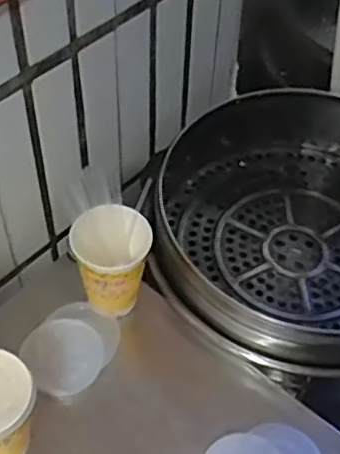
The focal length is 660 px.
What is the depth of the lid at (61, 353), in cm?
65.1
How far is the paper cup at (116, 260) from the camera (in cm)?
66.3
